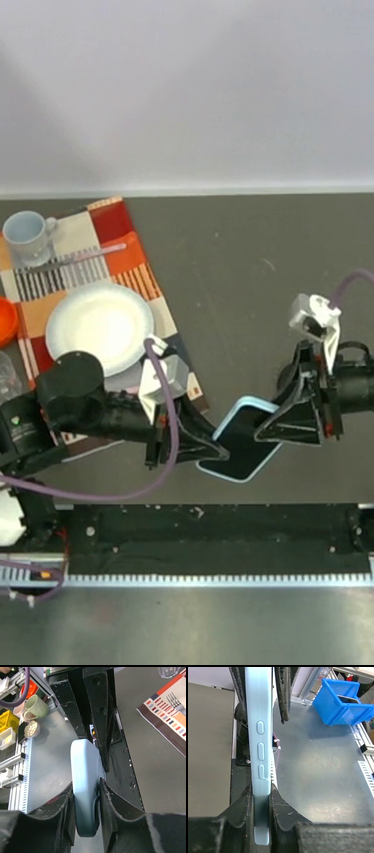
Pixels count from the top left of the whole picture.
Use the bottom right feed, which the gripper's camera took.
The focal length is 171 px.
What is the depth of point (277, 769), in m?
0.514
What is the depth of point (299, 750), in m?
0.584
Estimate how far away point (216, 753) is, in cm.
48.4
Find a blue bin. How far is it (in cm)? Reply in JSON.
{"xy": [339, 701], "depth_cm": 61.8}
